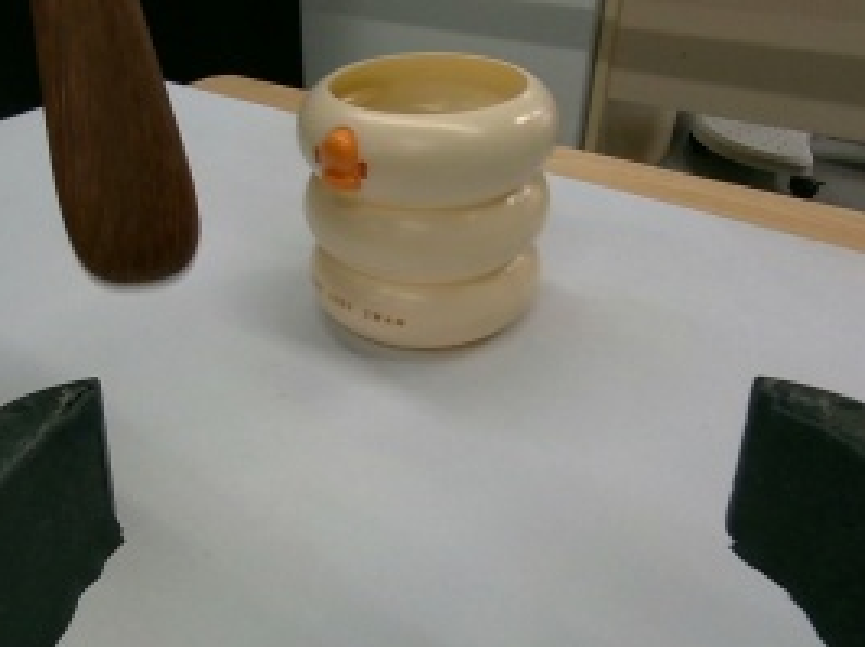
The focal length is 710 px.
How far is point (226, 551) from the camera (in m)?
0.23
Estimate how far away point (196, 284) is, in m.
0.35
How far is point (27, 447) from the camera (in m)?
0.07
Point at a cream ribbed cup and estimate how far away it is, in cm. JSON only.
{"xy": [427, 203], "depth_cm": 25.6}
